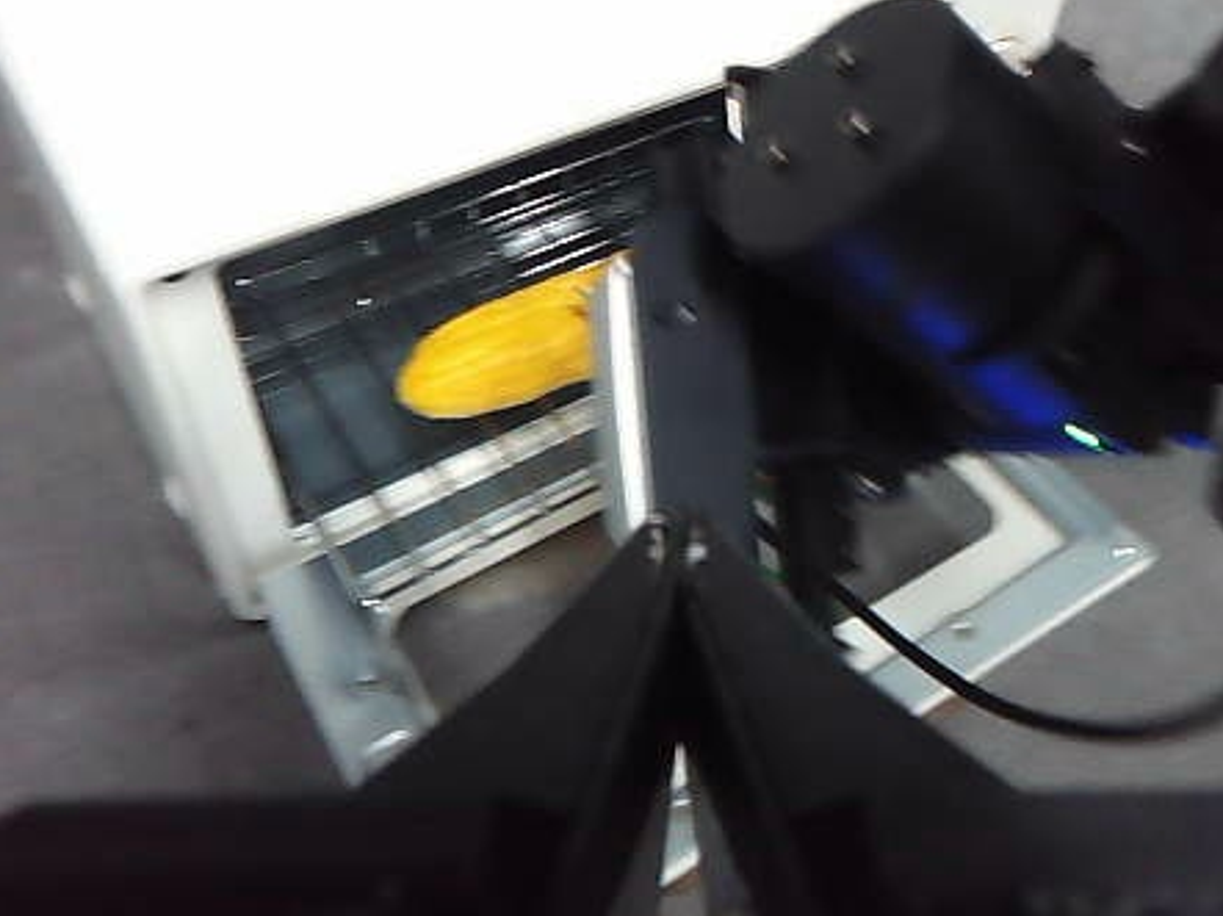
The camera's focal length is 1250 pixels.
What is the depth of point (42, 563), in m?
0.490
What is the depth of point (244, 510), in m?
0.425
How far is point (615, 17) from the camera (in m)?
0.416
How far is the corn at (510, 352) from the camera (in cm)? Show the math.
Real size ≈ 3.9 cm
Endpoints: (490, 299), (530, 403)
Size in pixels = √((530 - 490)² + (403 - 299)²) = 111 px
Distance = focal length × real size / size in pixels = 1250 × 3.9 / 111 = 43.9 cm
